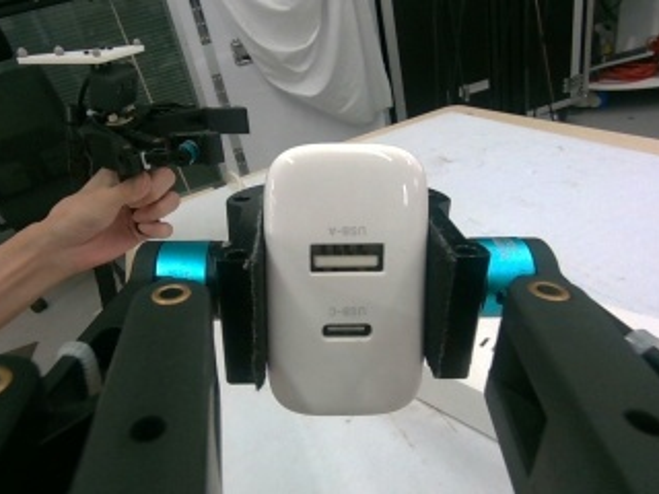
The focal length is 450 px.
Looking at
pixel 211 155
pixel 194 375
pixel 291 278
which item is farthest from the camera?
pixel 211 155

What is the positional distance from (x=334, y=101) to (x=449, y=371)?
6.148 ft

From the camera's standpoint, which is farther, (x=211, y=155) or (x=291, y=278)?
(x=211, y=155)

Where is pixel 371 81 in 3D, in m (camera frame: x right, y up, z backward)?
(0.169, 0.673, -1.829)

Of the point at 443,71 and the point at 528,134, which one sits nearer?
the point at 528,134

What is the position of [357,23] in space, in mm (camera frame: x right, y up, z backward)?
(104, 855, -1717)

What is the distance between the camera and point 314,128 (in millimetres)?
1968

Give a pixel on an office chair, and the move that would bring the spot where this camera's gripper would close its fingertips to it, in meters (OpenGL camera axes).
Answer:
(7,124), offset (-1.338, 0.516, -1.642)

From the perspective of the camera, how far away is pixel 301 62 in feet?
5.841

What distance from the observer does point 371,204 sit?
9.5 centimetres

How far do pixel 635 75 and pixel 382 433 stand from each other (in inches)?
116.81

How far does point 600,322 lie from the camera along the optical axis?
0.233 ft

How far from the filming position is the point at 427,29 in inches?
67.50

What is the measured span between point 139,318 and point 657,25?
3.394 metres

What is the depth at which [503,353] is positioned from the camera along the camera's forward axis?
0.080 m

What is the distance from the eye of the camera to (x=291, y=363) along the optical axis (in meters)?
0.099

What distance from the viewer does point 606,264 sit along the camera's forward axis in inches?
12.46

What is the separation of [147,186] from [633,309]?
14.22 inches
